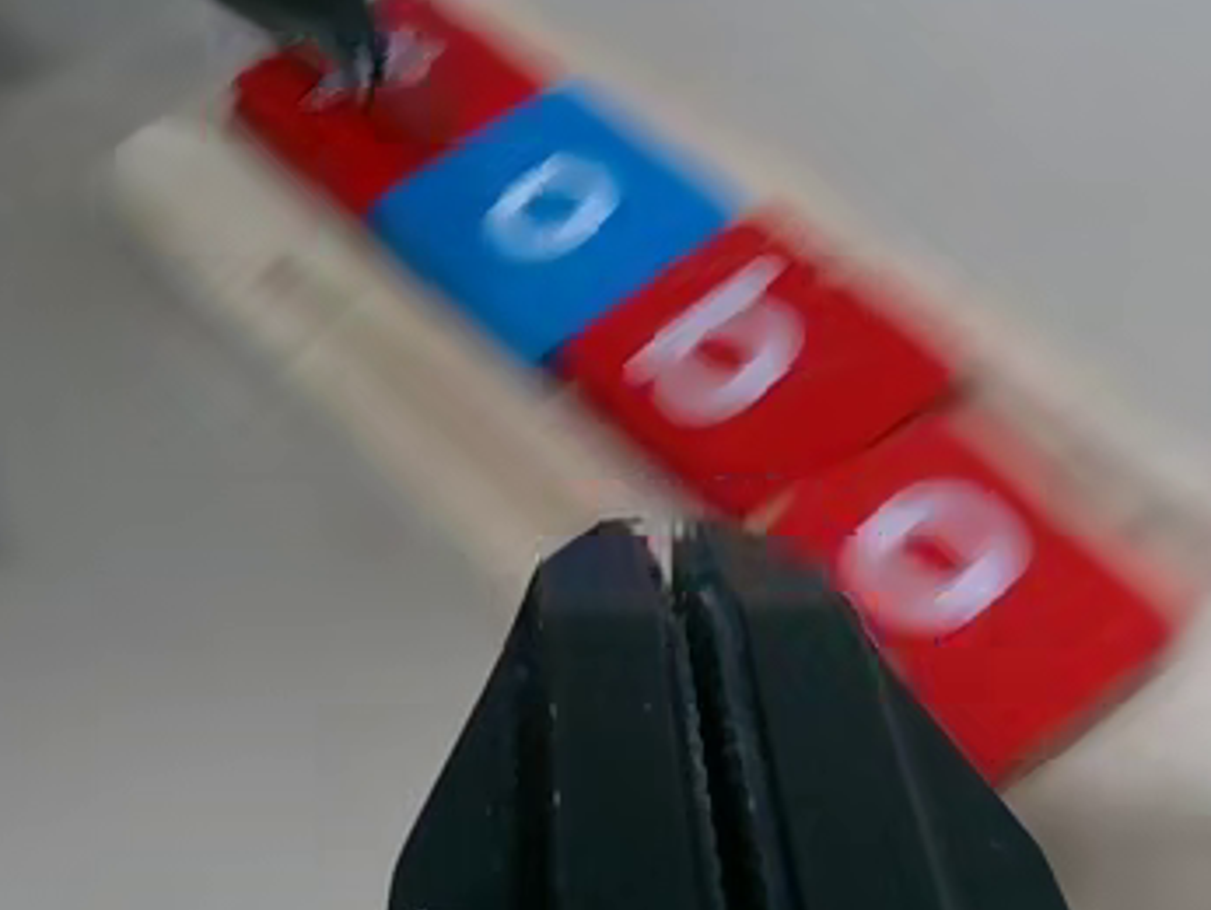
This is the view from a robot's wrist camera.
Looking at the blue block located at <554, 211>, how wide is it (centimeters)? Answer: 3.0 cm
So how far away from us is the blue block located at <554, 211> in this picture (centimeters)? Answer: 15.6 cm
